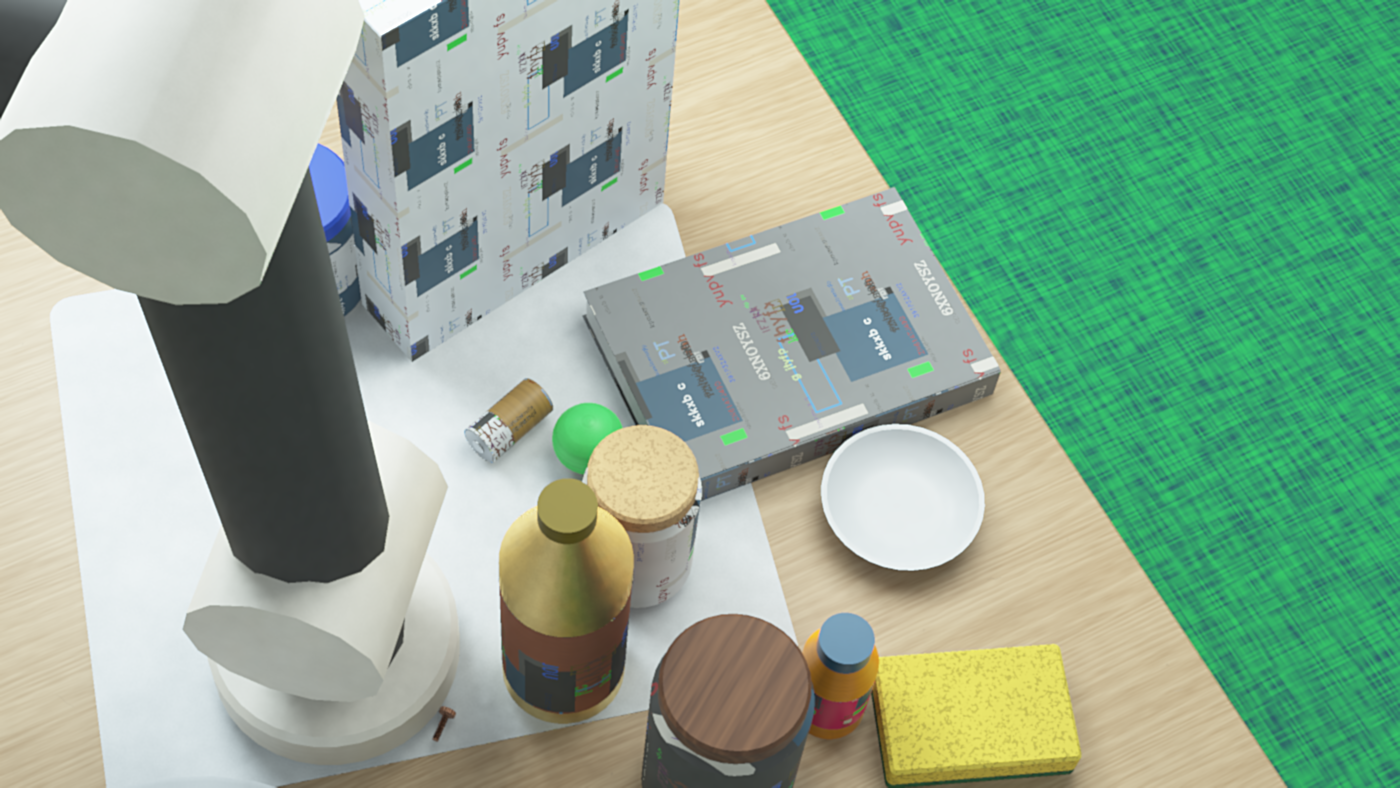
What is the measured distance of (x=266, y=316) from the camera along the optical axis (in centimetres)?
88.9

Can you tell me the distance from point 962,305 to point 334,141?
41.9cm

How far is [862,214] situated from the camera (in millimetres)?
1395

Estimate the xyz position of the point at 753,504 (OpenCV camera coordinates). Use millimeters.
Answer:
(32, 66, 1318)

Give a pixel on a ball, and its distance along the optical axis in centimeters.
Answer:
[582,433], 128.8 centimeters

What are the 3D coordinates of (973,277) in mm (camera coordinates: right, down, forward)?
(295, -126, 2390)

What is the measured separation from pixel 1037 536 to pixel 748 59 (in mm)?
391

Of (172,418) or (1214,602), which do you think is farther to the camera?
(1214,602)

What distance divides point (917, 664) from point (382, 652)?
1.028 ft

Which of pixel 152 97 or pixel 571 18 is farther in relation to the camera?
pixel 571 18

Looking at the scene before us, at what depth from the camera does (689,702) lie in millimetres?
1099

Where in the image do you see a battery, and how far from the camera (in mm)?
(508,420), 1308 mm

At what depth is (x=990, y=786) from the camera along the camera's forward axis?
1239 mm

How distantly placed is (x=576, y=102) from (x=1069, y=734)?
0.450m

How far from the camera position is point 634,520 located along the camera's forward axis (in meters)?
1.186

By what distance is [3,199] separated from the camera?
803 mm

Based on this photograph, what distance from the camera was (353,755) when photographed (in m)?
1.208

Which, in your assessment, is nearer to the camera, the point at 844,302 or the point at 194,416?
the point at 194,416

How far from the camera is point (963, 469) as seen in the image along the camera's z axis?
1320 mm
